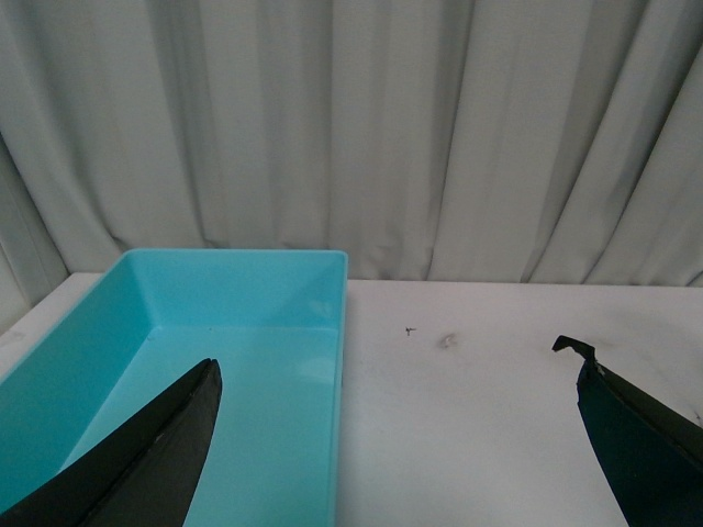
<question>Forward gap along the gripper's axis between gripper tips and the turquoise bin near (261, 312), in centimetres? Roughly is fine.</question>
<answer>34 centimeters</answer>
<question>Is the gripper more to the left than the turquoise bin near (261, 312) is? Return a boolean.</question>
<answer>False</answer>
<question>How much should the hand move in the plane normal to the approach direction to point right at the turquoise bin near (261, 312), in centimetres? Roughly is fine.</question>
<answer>Left 11 centimeters; down 23 centimeters</answer>
